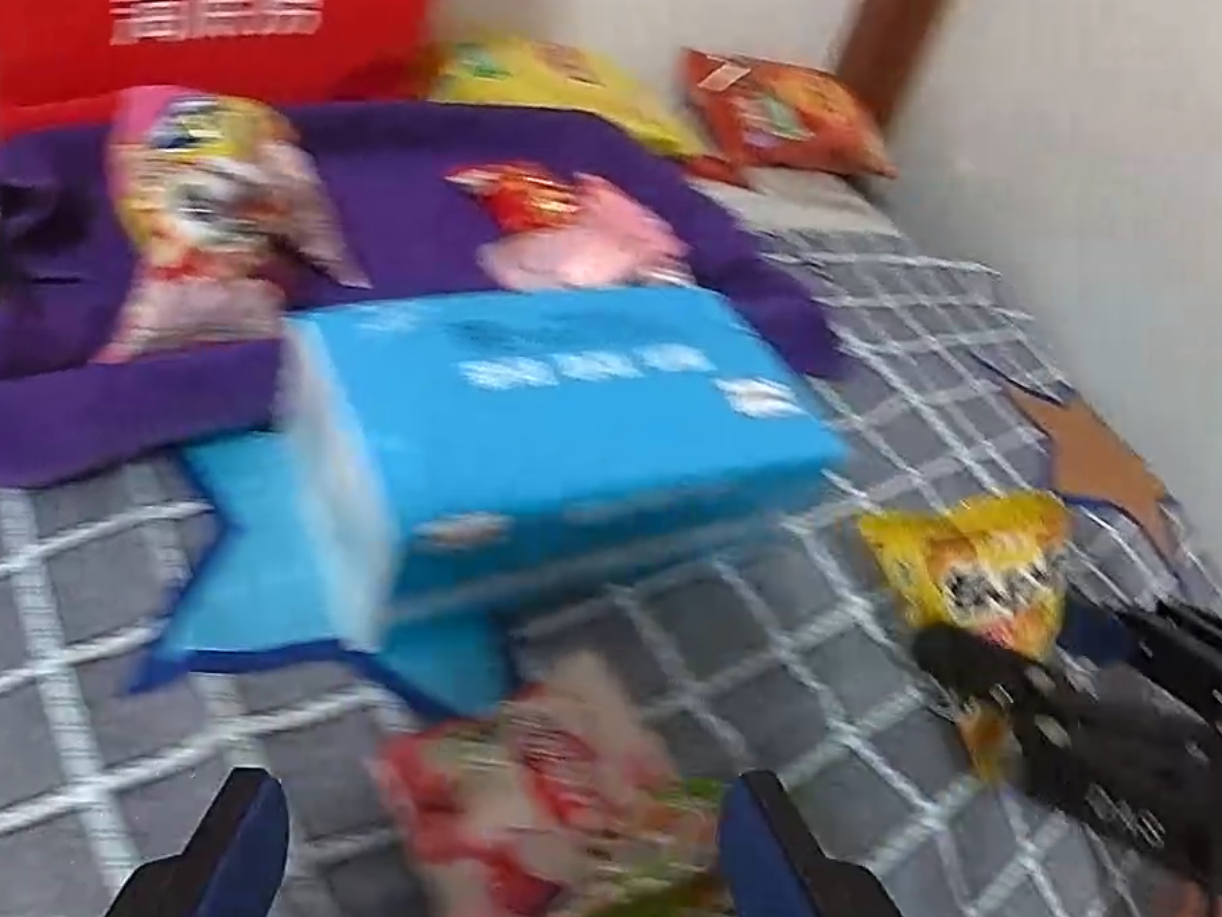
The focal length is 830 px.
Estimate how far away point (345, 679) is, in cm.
22.3
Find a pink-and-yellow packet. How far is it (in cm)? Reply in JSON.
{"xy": [207, 229], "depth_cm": 24.5}
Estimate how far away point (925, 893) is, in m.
0.214
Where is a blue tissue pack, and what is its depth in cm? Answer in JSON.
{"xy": [547, 432], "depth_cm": 21.5}
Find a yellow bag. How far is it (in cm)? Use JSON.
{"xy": [557, 82], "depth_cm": 44.8}
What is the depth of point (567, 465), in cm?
21.2
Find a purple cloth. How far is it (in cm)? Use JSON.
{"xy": [382, 174], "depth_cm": 39.0}
